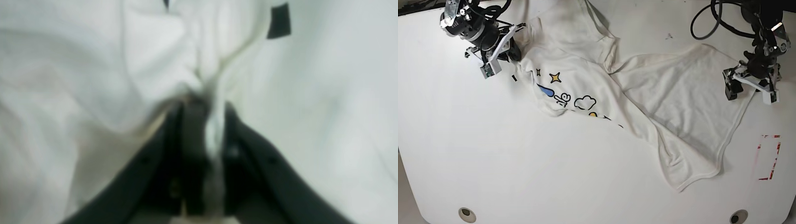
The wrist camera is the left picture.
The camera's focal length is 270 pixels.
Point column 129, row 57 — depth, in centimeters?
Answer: 13.5 cm
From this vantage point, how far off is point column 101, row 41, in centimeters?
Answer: 13.8 cm
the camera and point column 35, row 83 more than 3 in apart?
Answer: Yes
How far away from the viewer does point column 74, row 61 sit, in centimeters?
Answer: 14.0 cm
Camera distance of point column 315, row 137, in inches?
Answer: 5.7 in
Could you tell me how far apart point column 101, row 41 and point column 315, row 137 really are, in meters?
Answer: 0.120 m
